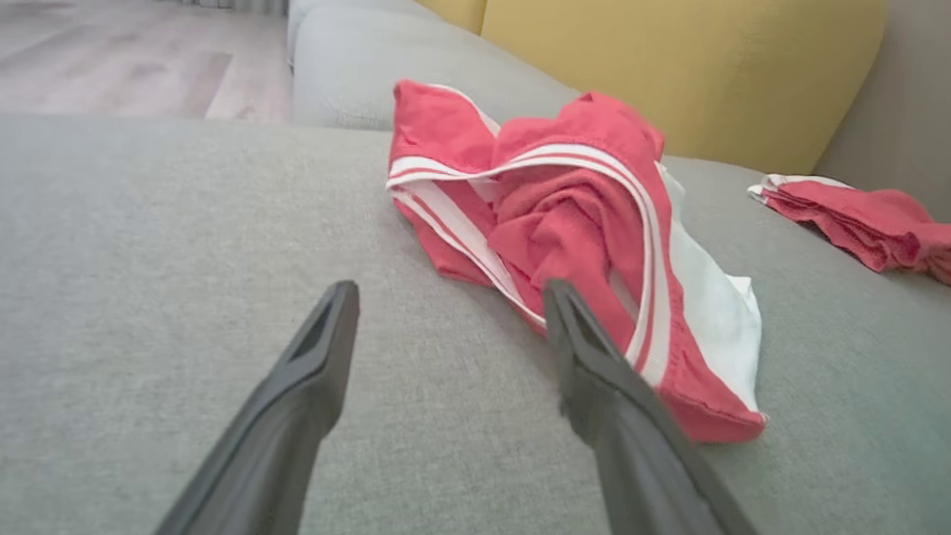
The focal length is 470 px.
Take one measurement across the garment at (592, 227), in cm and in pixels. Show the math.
Physical size ≈ 23.8 cm
Edges: (396, 99), (760, 338)
Size in pixels = √((760 − 396)² + (338 − 99)²) = 435 px
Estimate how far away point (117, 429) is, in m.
0.16
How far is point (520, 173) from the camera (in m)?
0.23
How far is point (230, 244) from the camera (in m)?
0.24
